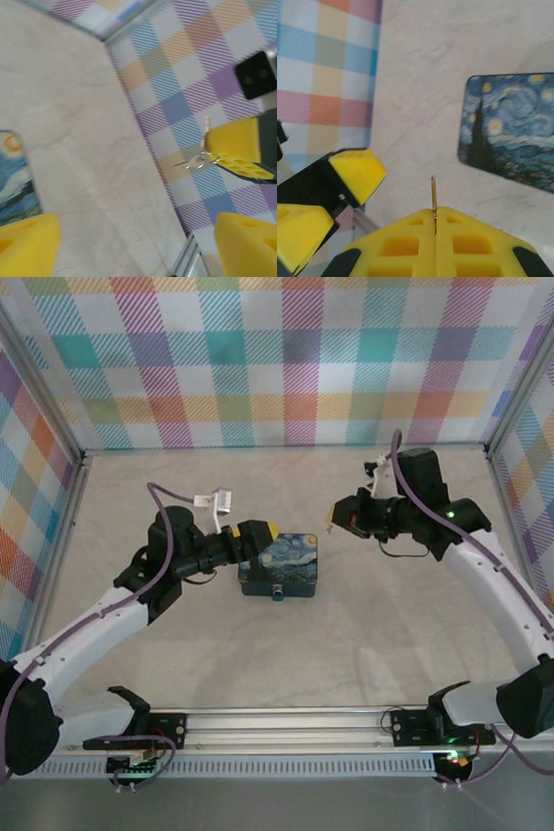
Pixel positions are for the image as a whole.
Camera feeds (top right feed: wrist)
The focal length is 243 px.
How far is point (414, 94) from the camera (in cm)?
58.0
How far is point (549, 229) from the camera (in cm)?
32.8
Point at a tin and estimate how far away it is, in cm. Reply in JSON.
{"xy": [533, 132], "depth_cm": 27.4}
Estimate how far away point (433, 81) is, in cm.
52.9
